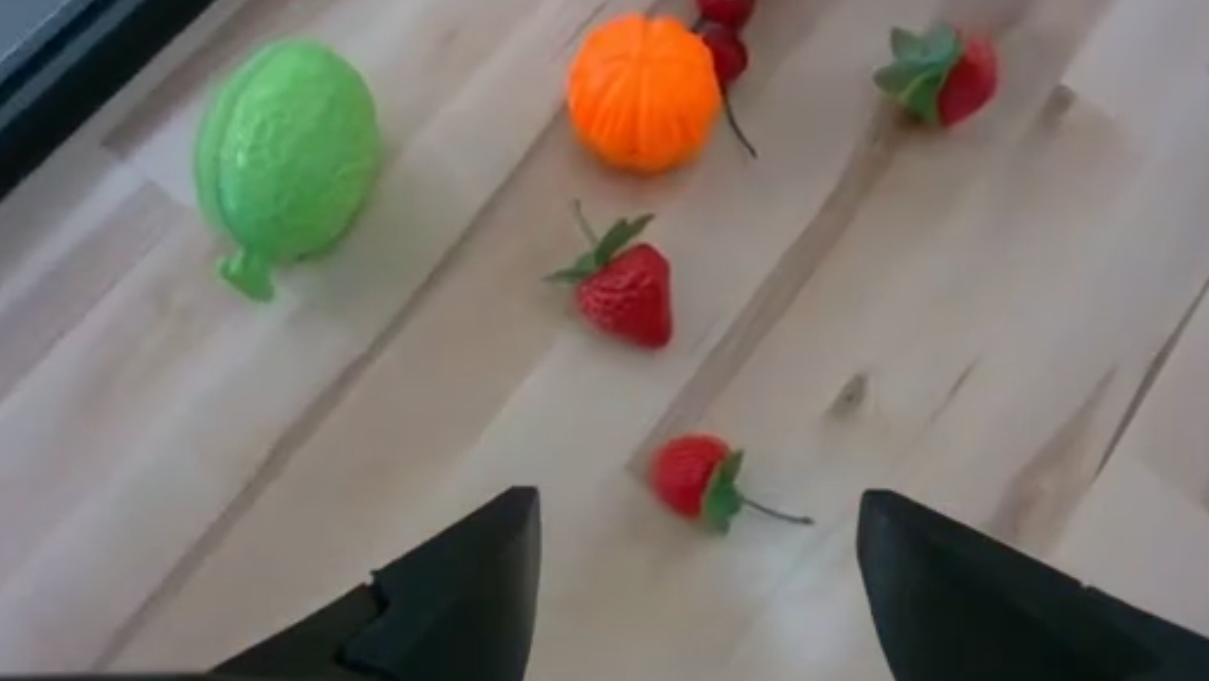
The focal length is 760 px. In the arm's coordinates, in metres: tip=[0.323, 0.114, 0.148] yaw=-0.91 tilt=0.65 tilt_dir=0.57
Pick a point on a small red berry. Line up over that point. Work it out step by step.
Small red berry: pixel (693, 475)
Where the gripper would land: (637, 578)
Error right in the picture ≈ 0.016 m
Error up in the picture ≈ 0.031 m
Picture right, in the arm's axes = (cos(yaw), sin(yaw)) = (cos(-0.91), sin(-0.91)) = (0.614, -0.790)
Picture up, in the arm's axes = (-sin(yaw), cos(yaw)) = (0.790, 0.614)
Move = error right × picture right + error up × picture up = 0.016 × (0.614, -0.790) + 0.031 × (0.790, 0.614) = (0.034, 0.006) m
Goal = tip + move = (0.323, 0.114) + (0.034, 0.006) = (0.357, 0.120) m
Distance to move = √(0.034² + 0.006²) = 0.035 m
Lined up before moving (within 0.02 m)? 0.035 ≥ 0.02, so no
